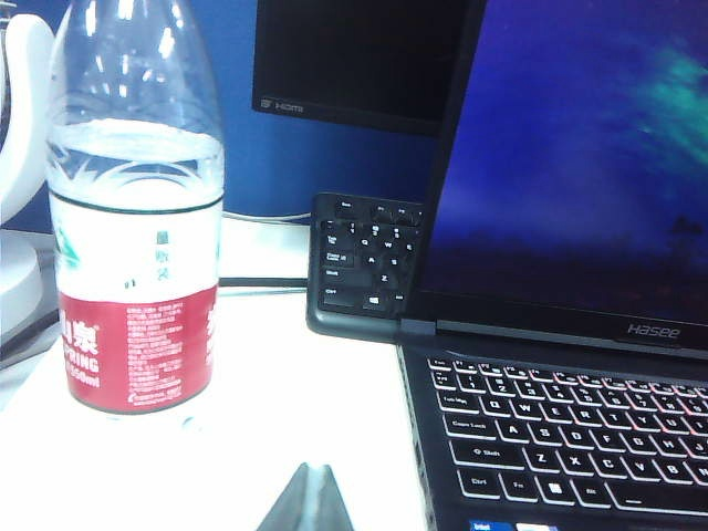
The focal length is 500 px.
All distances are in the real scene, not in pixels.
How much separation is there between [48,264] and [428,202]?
0.329 meters

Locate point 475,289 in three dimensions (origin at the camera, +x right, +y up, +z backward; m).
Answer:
(0.075, -0.015, -0.336)

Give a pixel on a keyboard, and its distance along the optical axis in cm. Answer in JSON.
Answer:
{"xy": [358, 260], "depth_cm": 39.5}

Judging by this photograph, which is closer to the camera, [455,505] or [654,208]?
[455,505]

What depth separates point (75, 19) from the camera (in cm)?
16.9

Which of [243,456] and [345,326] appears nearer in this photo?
[243,456]

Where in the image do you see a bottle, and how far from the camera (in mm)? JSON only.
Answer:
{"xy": [133, 221], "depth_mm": 181}

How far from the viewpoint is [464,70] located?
27.7 cm

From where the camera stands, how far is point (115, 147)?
173 mm

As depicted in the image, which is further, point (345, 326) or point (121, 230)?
point (345, 326)

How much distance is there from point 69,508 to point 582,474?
9.29 inches

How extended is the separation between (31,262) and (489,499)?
34.1 centimetres

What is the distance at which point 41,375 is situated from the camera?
0.282 metres

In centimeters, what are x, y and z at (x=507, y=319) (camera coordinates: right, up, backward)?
(9.9, -3.6, -34.5)

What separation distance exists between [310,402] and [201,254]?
0.125 metres

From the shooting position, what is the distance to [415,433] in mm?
268

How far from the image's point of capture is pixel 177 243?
192 mm

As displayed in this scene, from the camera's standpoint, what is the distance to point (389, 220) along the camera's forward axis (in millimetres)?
436

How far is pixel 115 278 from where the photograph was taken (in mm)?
188
